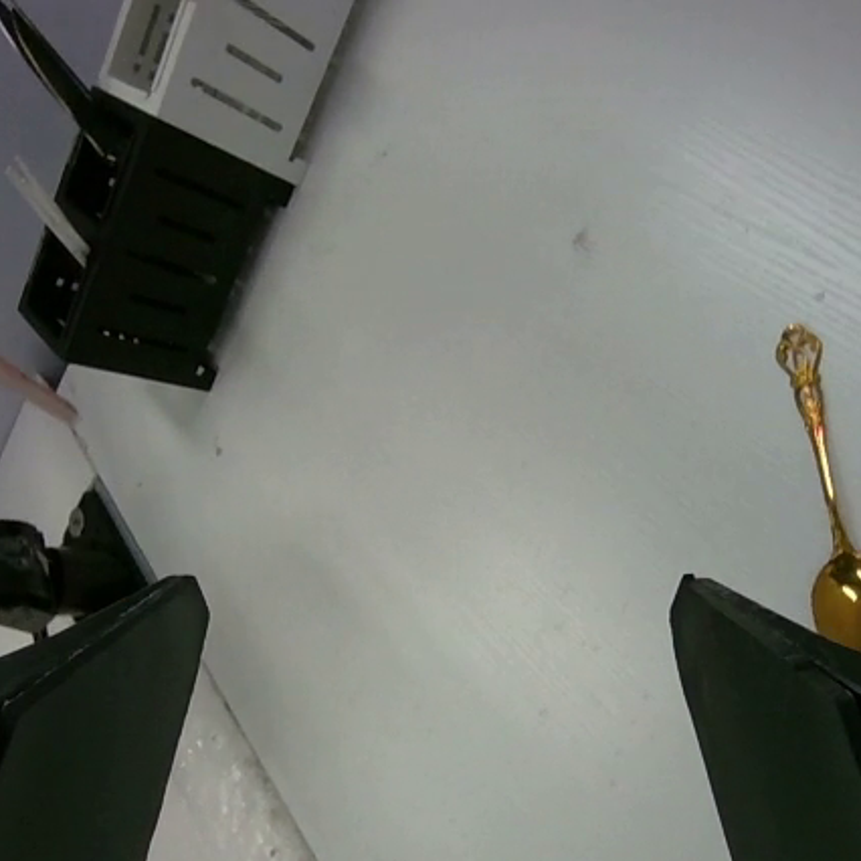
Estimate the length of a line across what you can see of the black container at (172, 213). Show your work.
True size ~ 18.5 cm
Edge pixels: (98, 367), (194, 138)
Apparent size = sqrt((194 - 98)**2 + (367 - 138)**2) = 248 px
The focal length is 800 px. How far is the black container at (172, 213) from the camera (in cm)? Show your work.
Distance = focal length * true size / apparent size = 800 * 18.5 / 248 = 59.7 cm
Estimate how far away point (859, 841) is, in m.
0.08
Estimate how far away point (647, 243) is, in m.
0.44
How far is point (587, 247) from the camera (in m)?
0.46
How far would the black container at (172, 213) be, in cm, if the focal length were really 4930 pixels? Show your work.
Distance = focal length * true size / apparent size = 4930 * 18.5 / 248 = 367.8 cm
